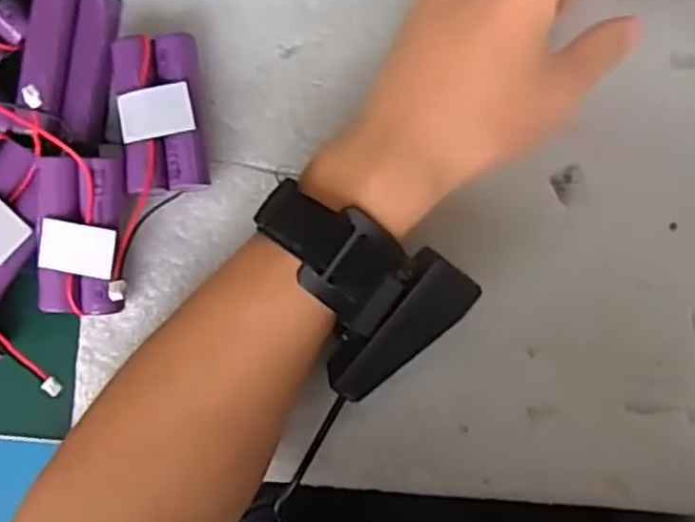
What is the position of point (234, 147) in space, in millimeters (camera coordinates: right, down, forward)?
(-50, -50, 324)

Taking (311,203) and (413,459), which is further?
(413,459)

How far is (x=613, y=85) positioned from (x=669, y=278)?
0.09 m

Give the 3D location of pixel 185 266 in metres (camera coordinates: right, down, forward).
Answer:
(-0.072, 0.003, 0.320)

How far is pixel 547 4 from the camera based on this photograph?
0.26 metres

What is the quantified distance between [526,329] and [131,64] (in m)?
0.21

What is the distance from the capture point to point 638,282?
0.34m

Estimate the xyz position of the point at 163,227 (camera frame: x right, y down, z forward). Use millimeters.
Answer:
(-81, -15, 319)

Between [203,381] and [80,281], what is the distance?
0.08m

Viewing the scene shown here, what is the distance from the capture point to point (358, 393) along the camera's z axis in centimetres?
30.3

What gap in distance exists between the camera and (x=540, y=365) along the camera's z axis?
1.098ft

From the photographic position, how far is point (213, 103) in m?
0.32

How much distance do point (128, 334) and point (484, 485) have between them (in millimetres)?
173

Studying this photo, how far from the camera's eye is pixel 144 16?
0.32 metres

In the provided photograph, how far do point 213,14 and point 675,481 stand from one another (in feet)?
0.97

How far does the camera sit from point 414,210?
269mm

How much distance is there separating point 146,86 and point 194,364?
121 millimetres

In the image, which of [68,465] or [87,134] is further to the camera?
[87,134]

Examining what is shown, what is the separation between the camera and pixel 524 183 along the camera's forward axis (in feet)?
1.11

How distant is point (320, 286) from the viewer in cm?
26.0
